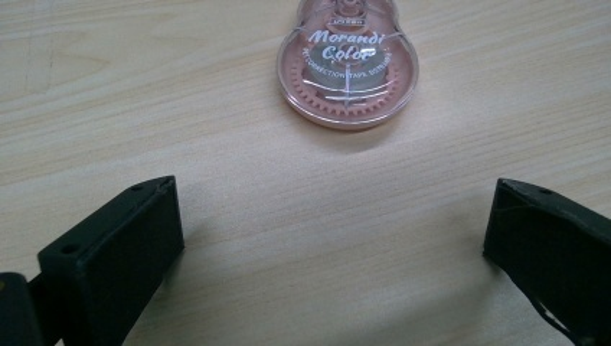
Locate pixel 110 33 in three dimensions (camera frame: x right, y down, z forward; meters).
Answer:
(-0.088, -0.063, 0.139)

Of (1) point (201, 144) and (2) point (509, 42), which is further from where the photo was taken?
(2) point (509, 42)

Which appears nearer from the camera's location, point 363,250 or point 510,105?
point 363,250

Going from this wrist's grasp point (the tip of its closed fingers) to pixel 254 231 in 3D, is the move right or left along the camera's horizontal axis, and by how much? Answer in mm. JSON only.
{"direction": "left", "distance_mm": 26}

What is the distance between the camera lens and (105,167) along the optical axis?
11.0cm

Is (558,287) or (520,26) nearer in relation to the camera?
(558,287)

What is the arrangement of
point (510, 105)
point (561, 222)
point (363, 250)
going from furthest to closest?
point (510, 105), point (363, 250), point (561, 222)

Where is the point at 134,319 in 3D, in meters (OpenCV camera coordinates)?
(-0.037, 0.032, 0.068)

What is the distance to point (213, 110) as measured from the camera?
0.394 ft

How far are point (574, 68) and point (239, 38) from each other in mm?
141

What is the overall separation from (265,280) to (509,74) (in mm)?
125

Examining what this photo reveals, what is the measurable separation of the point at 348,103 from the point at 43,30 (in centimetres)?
14.2

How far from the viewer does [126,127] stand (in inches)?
4.60

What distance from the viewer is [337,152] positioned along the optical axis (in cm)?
11.2

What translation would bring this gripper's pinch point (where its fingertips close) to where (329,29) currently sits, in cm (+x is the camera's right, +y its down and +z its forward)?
(-0.1, -6.0, 0.1)

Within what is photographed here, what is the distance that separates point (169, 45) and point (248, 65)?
3.8 cm

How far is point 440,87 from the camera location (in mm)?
124

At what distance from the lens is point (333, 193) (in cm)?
10.5

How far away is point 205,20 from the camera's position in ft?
0.47

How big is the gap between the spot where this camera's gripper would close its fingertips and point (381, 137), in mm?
27

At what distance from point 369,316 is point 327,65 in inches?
3.20

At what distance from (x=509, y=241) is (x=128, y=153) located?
12.2 centimetres

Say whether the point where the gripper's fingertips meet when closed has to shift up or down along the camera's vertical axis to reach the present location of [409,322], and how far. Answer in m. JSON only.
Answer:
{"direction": "down", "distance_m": 0.034}

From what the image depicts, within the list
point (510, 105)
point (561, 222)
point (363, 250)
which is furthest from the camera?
point (510, 105)

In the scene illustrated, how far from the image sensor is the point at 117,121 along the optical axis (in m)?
0.12

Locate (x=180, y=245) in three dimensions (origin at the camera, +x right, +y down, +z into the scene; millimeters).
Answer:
(-38, 22, 95)

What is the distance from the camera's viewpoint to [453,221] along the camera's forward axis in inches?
3.94
